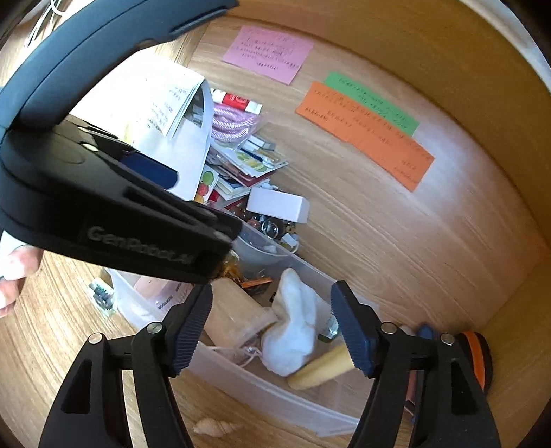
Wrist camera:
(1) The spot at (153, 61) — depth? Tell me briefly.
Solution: Looks like 19.5 cm.
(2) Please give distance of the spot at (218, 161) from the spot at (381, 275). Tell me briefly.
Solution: Around 29.8 cm.
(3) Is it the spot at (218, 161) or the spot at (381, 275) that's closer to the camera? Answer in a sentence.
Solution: The nearer one is the spot at (218, 161).
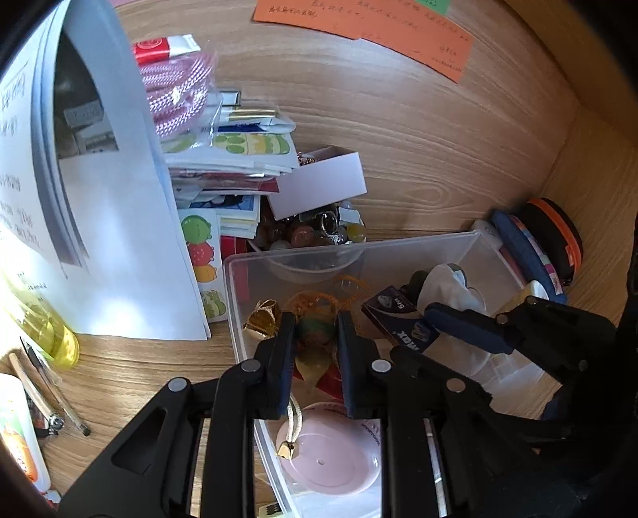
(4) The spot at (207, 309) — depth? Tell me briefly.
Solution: Looks like 16.4 cm.
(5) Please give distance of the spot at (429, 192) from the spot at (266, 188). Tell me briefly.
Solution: Around 24.1 cm.
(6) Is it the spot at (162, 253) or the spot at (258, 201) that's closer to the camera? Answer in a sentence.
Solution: The nearer one is the spot at (162, 253).
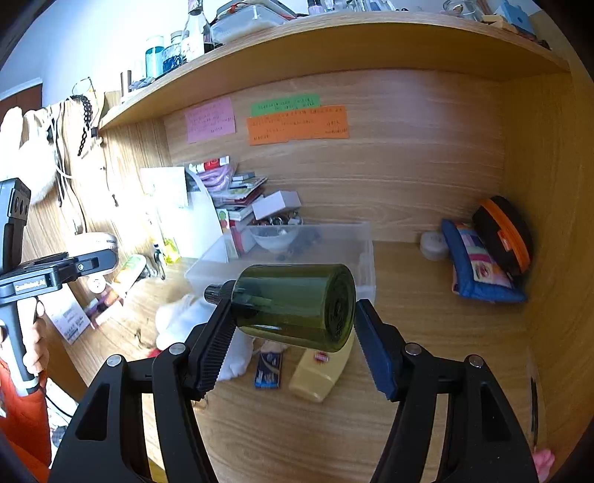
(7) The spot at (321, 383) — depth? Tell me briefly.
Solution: Looks like 19.8 cm.
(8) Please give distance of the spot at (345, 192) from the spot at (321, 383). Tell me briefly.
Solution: Around 35.1 cm.
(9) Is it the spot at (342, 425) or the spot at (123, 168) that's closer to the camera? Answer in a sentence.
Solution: The nearer one is the spot at (342, 425).
